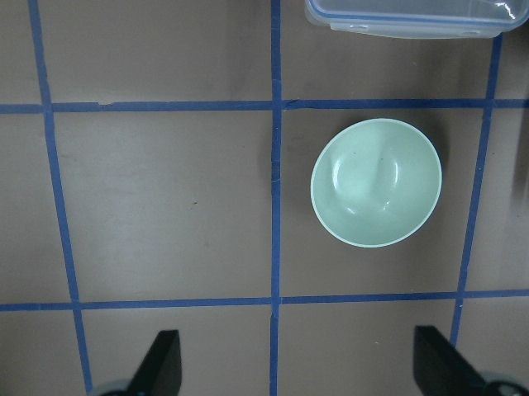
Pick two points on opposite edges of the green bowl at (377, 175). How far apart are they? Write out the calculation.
True span ≈ 13.5 cm
Opposite edges: (328, 230), (423, 135)
Span in pixels = √((423 − 328)² + (230 − 135)²) = 134 px
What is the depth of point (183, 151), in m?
0.428
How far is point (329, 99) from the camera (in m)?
0.420
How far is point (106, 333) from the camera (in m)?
0.486
